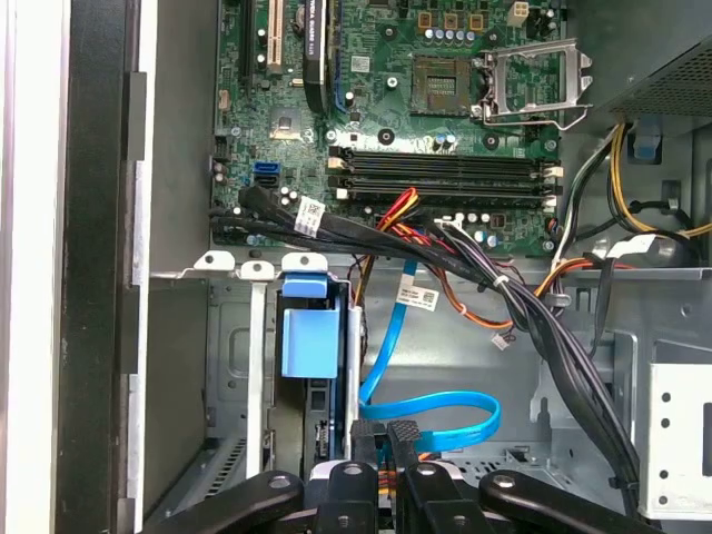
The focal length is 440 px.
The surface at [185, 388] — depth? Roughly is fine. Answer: Along the camera's viewing axis, the surface at [185, 388] is 26 cm out.
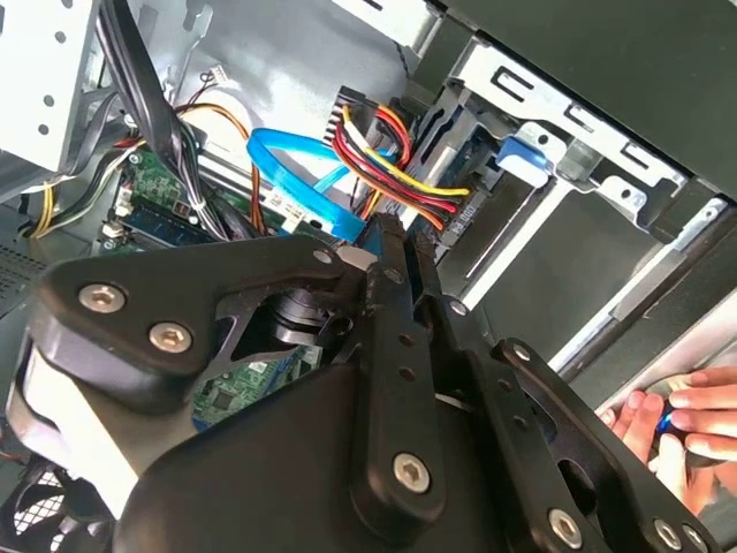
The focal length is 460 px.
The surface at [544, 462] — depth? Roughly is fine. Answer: Along the camera's viewing axis, the surface at [544, 462] is 8 cm out.
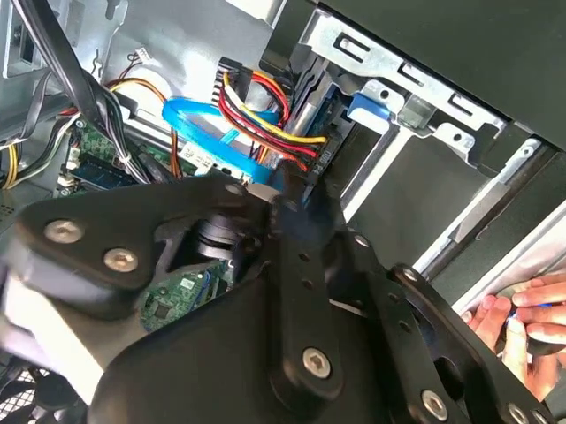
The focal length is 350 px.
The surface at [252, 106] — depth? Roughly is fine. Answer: Along the camera's viewing axis, the surface at [252, 106] is 29 cm out.
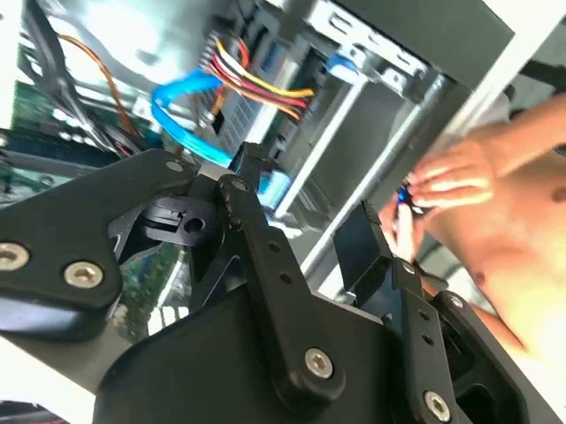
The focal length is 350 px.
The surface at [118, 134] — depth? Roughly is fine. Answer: Along the camera's viewing axis, the surface at [118, 134] is 25 cm out.
